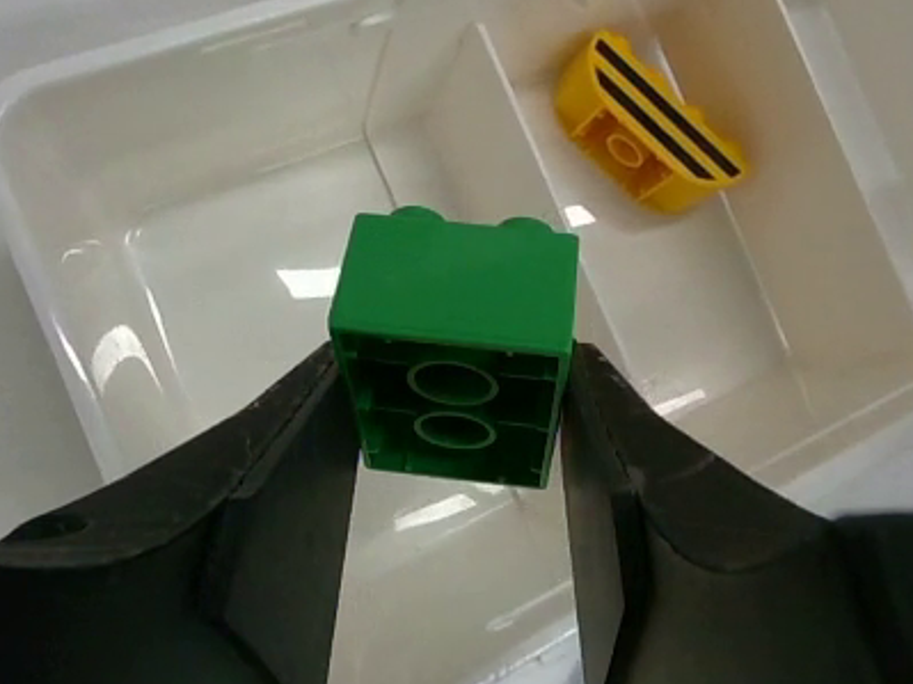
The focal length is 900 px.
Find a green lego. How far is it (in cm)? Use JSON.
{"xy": [458, 344], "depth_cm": 11.8}
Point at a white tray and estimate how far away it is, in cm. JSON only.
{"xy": [28, 142], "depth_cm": 17.4}
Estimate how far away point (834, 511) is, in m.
0.303
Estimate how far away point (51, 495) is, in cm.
23.6
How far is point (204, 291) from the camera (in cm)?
25.3
